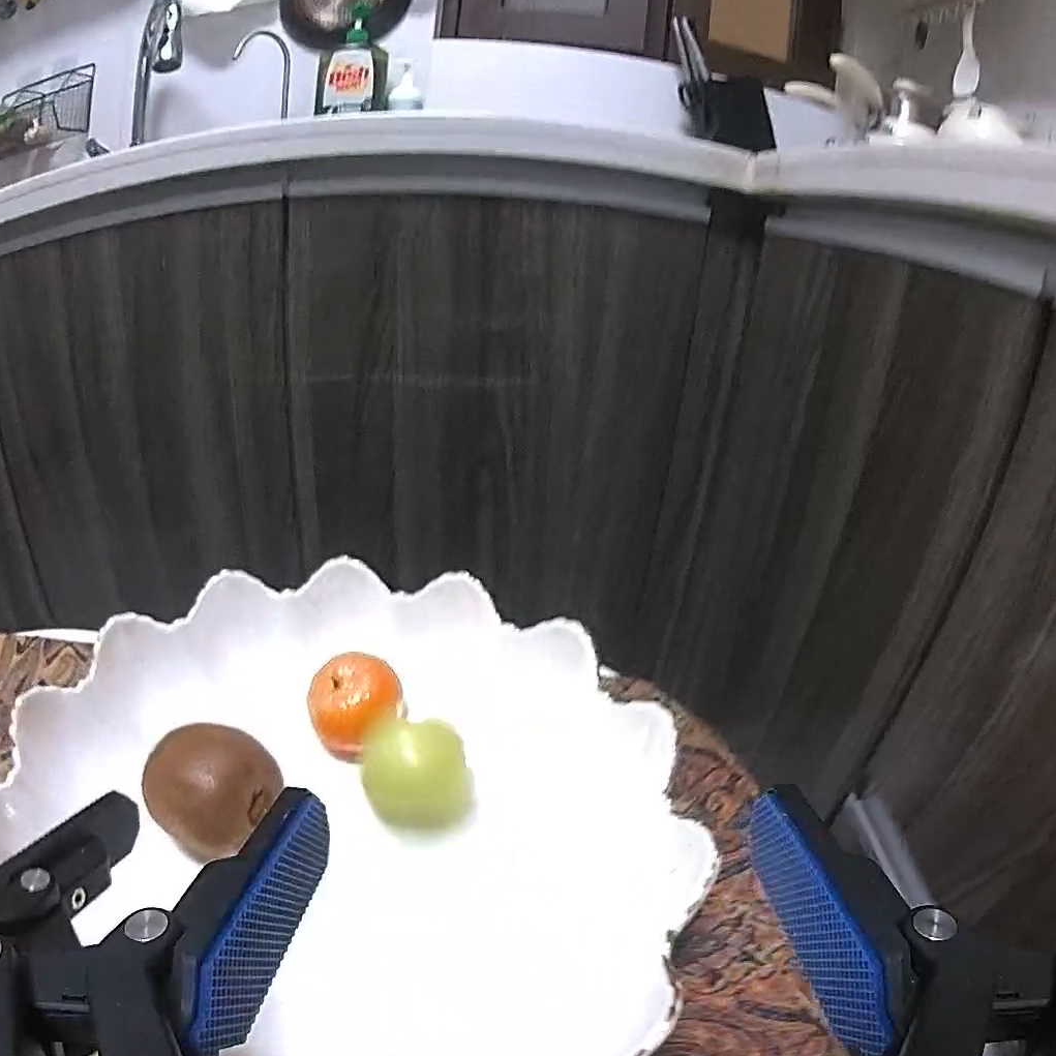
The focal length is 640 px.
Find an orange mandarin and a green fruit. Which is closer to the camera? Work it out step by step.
Orange mandarin: pixel (356, 701), depth ≈ 27.5 cm
Green fruit: pixel (418, 772), depth ≈ 24.7 cm
Compare the depths: 24.7 < 27.5
Answer: green fruit
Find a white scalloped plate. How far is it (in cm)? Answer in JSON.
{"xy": [530, 942], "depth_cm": 21.9}
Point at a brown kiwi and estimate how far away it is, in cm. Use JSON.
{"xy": [211, 777], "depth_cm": 21.6}
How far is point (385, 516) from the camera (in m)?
0.67
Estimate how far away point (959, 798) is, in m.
0.28
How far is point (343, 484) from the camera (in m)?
0.64
